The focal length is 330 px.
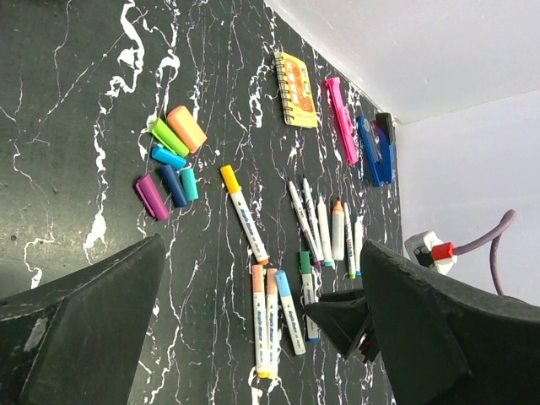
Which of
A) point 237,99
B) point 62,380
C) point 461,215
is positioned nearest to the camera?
point 62,380

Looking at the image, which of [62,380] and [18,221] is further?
[18,221]

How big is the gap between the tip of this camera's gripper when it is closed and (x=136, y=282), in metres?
0.054

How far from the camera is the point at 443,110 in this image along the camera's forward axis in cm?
83.0

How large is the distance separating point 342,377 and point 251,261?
270 mm

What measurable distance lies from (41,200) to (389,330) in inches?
9.11

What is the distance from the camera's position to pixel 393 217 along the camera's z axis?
771 millimetres

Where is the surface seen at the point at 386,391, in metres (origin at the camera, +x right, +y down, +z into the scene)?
(0.230, 0.353, 0.617)

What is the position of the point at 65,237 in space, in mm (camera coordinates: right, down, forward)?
(-142, 23, 235)

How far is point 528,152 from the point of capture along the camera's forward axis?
714 millimetres

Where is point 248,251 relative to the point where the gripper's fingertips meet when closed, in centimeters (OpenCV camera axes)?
(-1.6, 3.4, 23.0)

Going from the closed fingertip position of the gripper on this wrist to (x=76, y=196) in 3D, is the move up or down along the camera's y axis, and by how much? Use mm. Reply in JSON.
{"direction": "up", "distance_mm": 25}

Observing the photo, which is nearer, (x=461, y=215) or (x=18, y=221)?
(x=18, y=221)

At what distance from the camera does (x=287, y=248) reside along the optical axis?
17.19 inches

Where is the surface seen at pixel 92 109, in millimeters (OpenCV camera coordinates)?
(-137, -76, 261)

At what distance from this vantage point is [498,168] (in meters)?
0.743

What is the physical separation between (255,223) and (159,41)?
21.6 cm

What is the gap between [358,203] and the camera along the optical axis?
627 millimetres

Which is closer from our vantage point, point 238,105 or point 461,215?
point 238,105

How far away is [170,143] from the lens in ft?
1.004

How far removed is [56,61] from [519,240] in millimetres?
844

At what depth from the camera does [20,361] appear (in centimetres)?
6.4

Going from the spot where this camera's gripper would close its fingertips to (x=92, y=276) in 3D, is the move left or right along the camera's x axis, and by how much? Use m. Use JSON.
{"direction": "left", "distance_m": 0.049}

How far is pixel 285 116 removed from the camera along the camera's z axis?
0.466 metres

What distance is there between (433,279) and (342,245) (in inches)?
17.21

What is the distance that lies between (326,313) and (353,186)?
294mm

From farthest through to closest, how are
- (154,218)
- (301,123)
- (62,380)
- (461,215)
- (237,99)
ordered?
(461,215)
(301,123)
(237,99)
(154,218)
(62,380)
